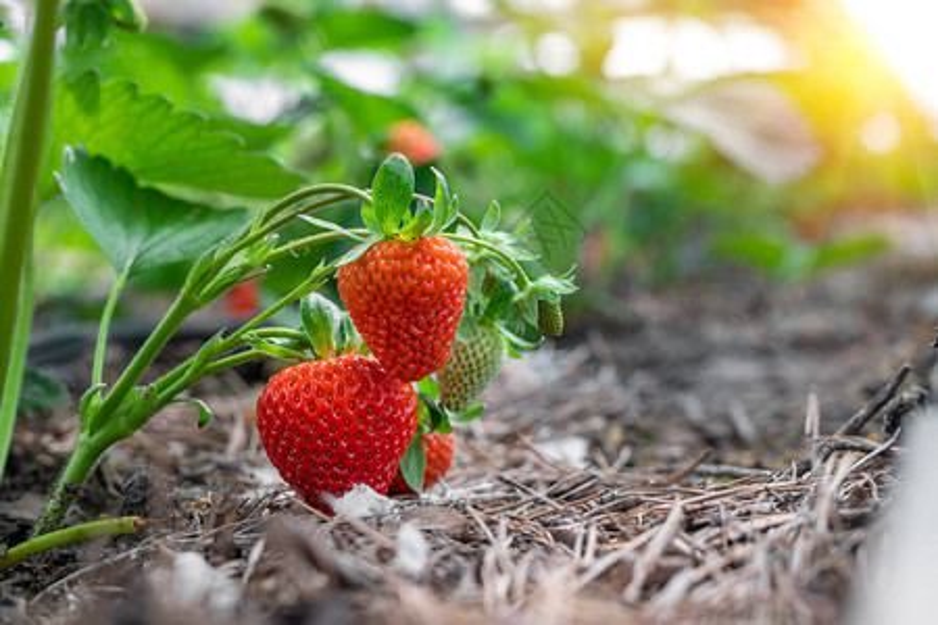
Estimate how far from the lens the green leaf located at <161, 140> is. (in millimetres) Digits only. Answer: 313
